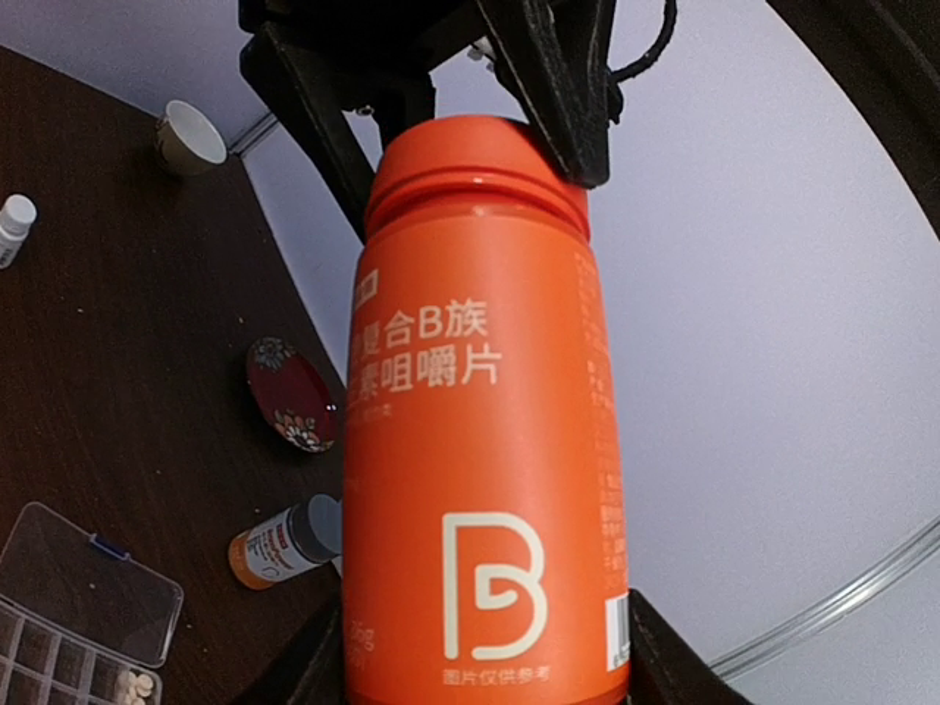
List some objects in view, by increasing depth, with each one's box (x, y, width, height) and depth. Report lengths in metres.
1. orange bottle with gray cap: [344, 116, 285, 589]; 0.066 m
2. white cup: [156, 100, 72, 76]; 0.571 m
3. red floral plate: [247, 338, 89, 114]; 0.579 m

